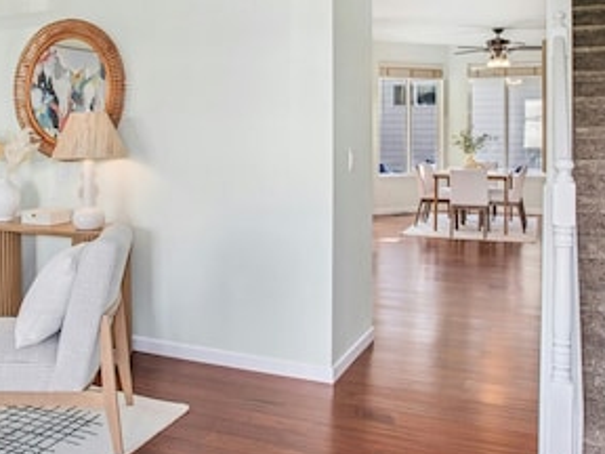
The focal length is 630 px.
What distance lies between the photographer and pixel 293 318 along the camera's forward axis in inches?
140

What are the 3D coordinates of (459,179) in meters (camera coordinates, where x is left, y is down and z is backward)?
(-2.00, -0.63, -8.23)

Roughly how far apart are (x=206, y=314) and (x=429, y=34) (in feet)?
22.4

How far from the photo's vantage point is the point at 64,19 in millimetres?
3881

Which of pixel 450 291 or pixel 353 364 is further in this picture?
pixel 450 291

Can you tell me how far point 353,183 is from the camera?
377 cm

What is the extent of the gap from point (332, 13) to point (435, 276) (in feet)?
10.8

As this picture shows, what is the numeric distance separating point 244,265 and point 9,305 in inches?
63.2

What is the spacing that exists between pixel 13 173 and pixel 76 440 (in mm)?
2220

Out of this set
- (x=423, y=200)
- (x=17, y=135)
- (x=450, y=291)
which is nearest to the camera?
(x=17, y=135)

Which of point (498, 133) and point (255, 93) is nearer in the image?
point (255, 93)

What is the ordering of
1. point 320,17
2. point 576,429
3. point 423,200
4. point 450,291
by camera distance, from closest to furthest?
1. point 576,429
2. point 320,17
3. point 450,291
4. point 423,200

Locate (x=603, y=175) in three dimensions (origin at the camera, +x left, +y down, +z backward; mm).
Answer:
(-1569, -282, -3383)

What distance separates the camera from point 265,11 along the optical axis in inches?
134

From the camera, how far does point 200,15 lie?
354 cm

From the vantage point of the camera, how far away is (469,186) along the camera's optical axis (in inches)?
323

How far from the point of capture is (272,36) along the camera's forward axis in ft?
11.2

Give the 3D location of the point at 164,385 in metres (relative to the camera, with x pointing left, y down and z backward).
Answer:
(0.73, 0.82, -3.42)

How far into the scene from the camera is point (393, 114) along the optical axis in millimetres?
10159

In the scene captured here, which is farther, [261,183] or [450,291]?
[450,291]

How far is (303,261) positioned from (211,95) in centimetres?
108

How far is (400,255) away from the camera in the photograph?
695 centimetres

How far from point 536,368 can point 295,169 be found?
69.2 inches
